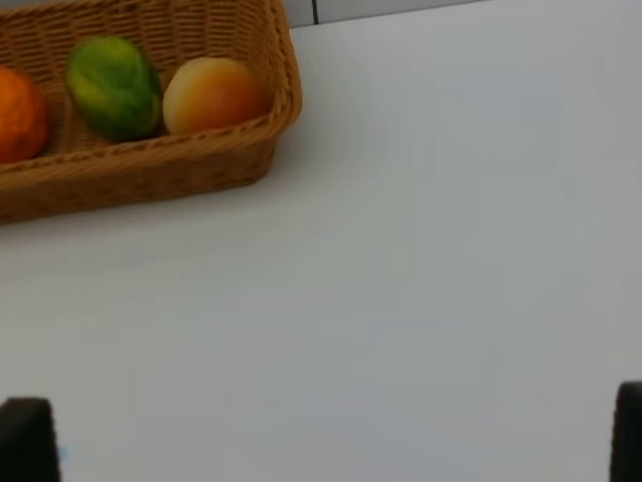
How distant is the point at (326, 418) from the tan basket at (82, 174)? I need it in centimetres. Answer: roughly 21.1 cm
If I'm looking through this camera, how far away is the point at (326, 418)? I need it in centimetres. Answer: roughly 43.1 cm
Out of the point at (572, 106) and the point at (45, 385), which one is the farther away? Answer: the point at (572, 106)
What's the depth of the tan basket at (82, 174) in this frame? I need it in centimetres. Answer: roughly 49.1 cm
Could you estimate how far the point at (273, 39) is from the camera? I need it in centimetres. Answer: roughly 56.1 cm
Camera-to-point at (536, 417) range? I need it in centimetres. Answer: roughly 41.9 cm
